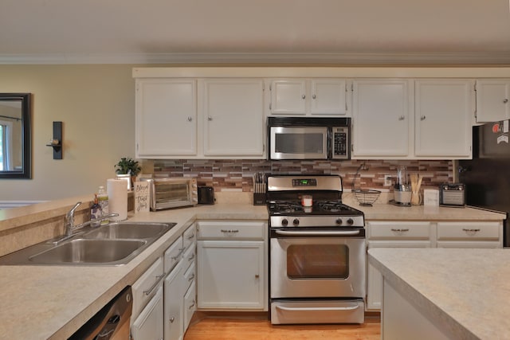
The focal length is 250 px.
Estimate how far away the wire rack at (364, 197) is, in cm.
248.2
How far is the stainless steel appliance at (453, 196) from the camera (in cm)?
229.3
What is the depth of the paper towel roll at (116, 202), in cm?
167.8
